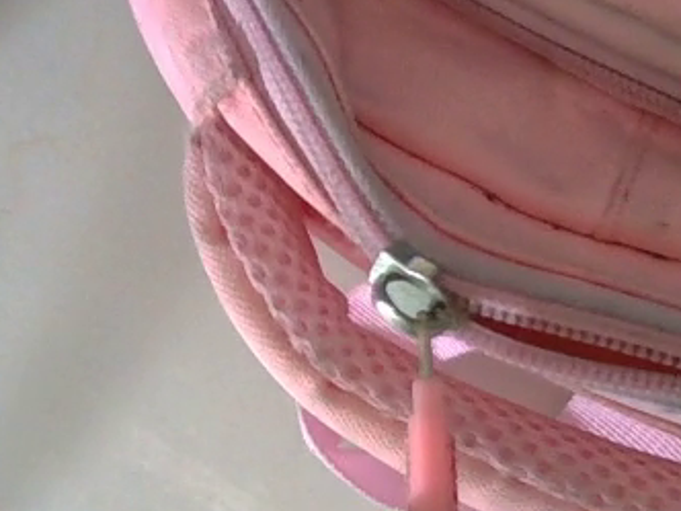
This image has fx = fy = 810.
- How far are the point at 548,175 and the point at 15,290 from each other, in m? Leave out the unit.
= 0.169
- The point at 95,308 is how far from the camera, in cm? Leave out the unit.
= 22.3
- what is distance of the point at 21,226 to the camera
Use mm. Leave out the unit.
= 231
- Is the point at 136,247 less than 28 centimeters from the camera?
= yes
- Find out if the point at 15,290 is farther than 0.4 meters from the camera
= no
